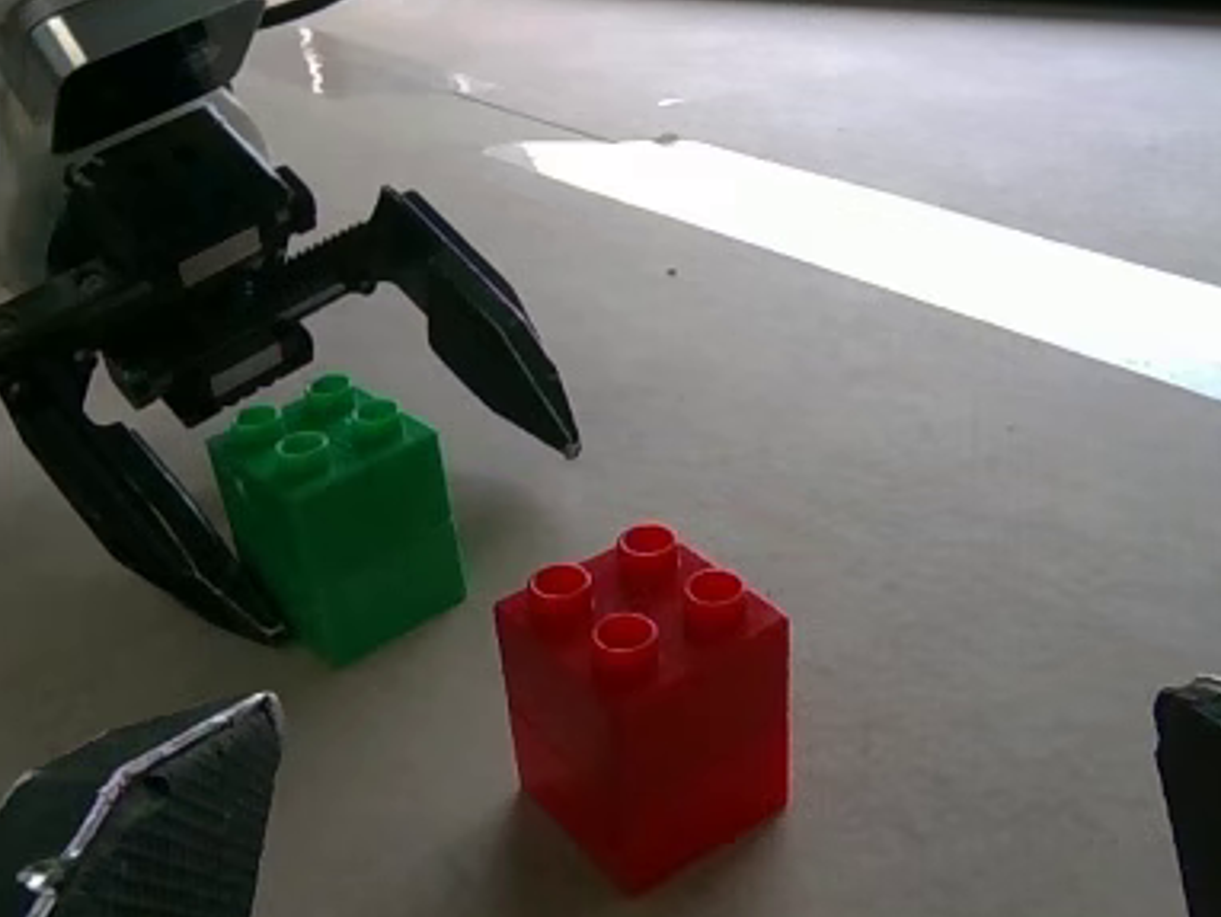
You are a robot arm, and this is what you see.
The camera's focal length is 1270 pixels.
Query: Which border of the frame, left or right, lies nearest the green cube at (330, 477)?
Result: left
Query: Going to the green cube at (330, 477) after the red cube at (644, 659), would the gripper head right or left?
Result: left
